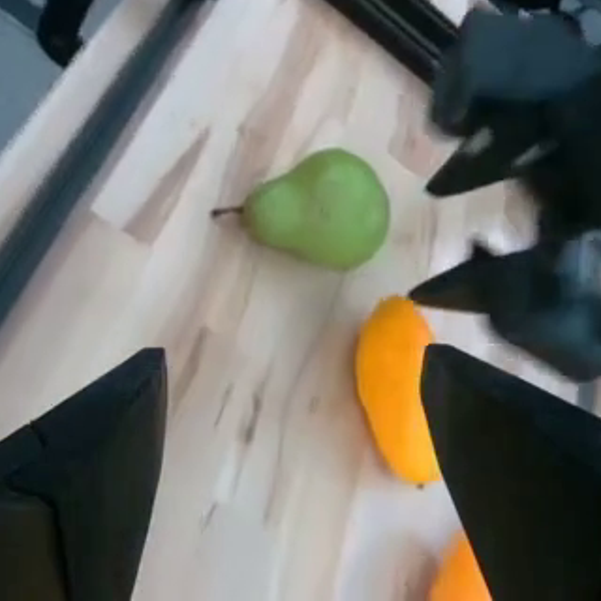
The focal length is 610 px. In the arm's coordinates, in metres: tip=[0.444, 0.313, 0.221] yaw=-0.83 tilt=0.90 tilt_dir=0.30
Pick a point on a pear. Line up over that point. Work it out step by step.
Pear: at (314, 213)
Where the gripper would land: (43, 488)
Gap right in the image: about 0.129 m
Gap up in the image: about 0.157 m
Image right, in the arm's axes = (cos(yaw), sin(yaw)) = (cos(-0.83), sin(-0.83)) = (0.675, -0.738)
Image up, in the arm's axes = (-sin(yaw), cos(yaw)) = (0.738, 0.675)
Move = gap right * image right + gap up * image up = 0.129 * (0.675, -0.738) + 0.157 * (0.738, 0.675) = (0.203, 0.011) m
Goal = tip + move = (0.444, 0.313) + (0.203, 0.011) = (0.647, 0.324) m
Length of the move = sqrt(0.203^2 + 0.011^2) = 0.203 m
Already lined up (within 0.02 m)? 0.203 >= 0.02, so no
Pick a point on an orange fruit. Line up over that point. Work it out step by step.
Orange fruit: at (393, 337)
Where the gripper would land: (43, 488)
Gap right in the image: about 0.190 m
Gap up in the image: about 0.092 m
Image right, in the arm's axes = (cos(yaw), sin(yaw)) = (cos(-0.83), sin(-0.83)) = (0.675, -0.738)
Image up, in the arm's axes = (-sin(yaw), cos(yaw)) = (0.738, 0.675)
Move = gap right * image right + gap up * image up = 0.190 * (0.675, -0.738) + 0.092 * (0.738, 0.675) = (0.196, -0.078) m
Goal = tip + move = (0.444, 0.313) + (0.196, -0.078) = (0.640, 0.235) m
Length of the move = sqrt(0.196^2 + (-0.078)^2) = 0.211 m
Already lined up (within 0.02 m)? 0.211 >= 0.02, so no
